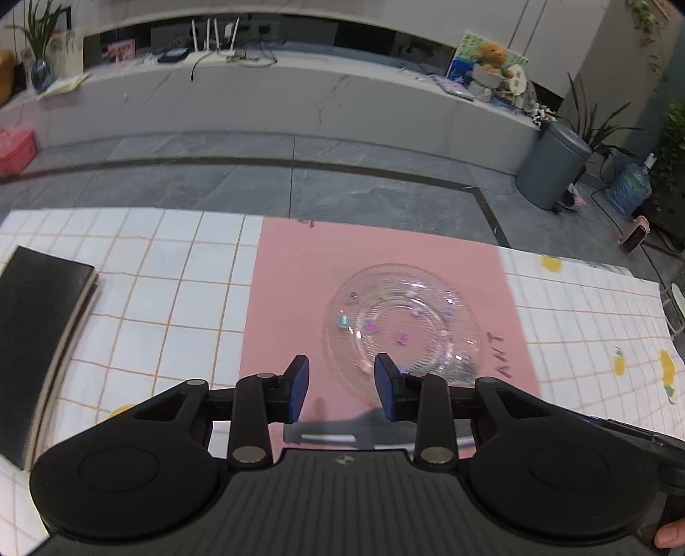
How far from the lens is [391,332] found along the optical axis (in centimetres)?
28.3

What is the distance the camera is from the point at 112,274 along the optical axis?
257 mm

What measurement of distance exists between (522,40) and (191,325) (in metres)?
1.700

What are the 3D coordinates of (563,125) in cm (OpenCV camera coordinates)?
(101.0, -73.5, 107.5)

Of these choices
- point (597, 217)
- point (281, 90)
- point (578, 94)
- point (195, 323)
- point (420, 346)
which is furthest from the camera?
point (597, 217)

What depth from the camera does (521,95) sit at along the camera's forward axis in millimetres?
1158

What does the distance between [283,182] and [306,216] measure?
17.2cm

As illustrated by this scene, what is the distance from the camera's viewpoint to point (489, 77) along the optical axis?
1068 millimetres

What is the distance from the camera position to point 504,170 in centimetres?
135.7

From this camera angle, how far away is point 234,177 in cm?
96.9

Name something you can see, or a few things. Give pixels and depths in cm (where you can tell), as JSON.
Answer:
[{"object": "black notebook", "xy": [38, 333]}, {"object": "clear glass plate", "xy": [402, 323]}, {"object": "grey bin", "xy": [552, 164], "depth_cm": 111.7}, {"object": "pink mat", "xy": [295, 273], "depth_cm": 30.0}]

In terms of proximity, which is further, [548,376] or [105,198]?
[105,198]

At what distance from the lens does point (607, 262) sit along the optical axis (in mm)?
1185

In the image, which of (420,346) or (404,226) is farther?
(404,226)

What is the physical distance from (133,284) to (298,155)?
0.963 meters

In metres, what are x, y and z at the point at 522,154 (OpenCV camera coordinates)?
(0.862, -0.633, 1.272)

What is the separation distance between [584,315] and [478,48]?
1315mm

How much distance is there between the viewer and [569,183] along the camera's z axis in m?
1.150
